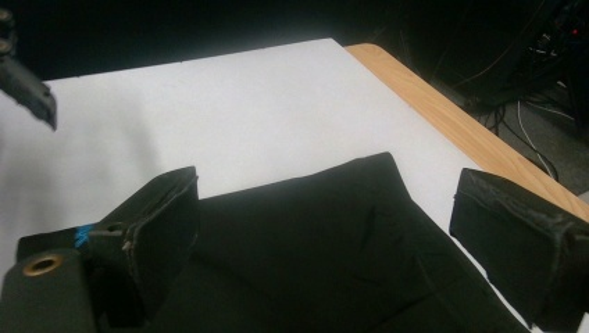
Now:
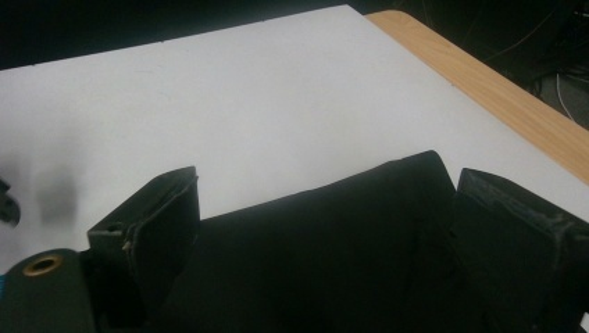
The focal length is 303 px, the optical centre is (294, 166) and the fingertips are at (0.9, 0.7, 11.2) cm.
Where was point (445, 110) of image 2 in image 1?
[401, 124]
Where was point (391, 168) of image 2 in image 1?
[357, 164]
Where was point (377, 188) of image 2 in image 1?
[346, 177]
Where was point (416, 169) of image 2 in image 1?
[375, 166]
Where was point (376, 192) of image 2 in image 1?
[345, 180]
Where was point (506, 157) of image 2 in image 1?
[442, 160]
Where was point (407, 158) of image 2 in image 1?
[369, 157]
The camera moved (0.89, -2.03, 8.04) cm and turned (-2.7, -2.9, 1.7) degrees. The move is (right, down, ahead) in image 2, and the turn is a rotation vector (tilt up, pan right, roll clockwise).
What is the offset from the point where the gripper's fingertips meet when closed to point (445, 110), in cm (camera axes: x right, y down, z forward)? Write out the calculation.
Match in image 1: (401, 124)
Lens distortion: small
With the camera's turn undone = (401, 124) rotated by (2.7, 2.9, -1.7) degrees = (418, 105)
Disparity in x = 418 - 445 = -27 px
Pixels from centre = 418 - 294 = 124 px
Depth = (focal length * move right - pixels from centre * move ahead) / disparity = (303 * 0.89 - 124 * 8.04) / (-27) = (269.67 - 996.96) / (-27) = -727.29 / (-27) = 26.9 cm
Right of the camera = (x - centre x) * depth / focal length = (445 - 294) * 26.9 / 303 = 13.4 cm
Down from the camera = (y - centre y) * depth / focal length = (110 - 166) * 26.9 / 303 = -5.0 cm
Offset = (right, down, depth) - fingertips = (13.4, -5.0, 26.9) - (0.9, 0.7, 11.2) = (12.5, -5.7, 15.7) cm
Would the fingertips close on that exact spot? no
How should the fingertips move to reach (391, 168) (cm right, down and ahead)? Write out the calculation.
Match in image 1: (357, 164)
Lens distortion: small
With the camera's turn undone = (357, 164) rotated by (2.7, 2.9, -1.7) degrees = (373, 147)
Disparity in y = 147 - 168 = -21 px
Pixels from centre = 147 - 166 = -19 px
Depth = (focal length * move down - pixels from centre * move ahead) / disparity = (303 * (-2.03) - (-19) * 8.04) / (-21) = (-615.09 - (-152.76)) / (-21) = -462.33 / (-21) = 22.0 cm
Right of the camera = (x - centre x) * depth / focal length = (391 - 294) * 22.0 / 303 = 7.0 cm
Down from the camera = (y - centre y) * depth / focal length = (168 - 166) * 22.0 / 303 = 0.1 cm
Offset = (right, down, depth) - fingertips = (7.0, 0.1, 22.0) - (0.9, 0.7, 11.2) = (6.1, -0.6, 10.8) cm
Would the fingertips close on that exact spot? no
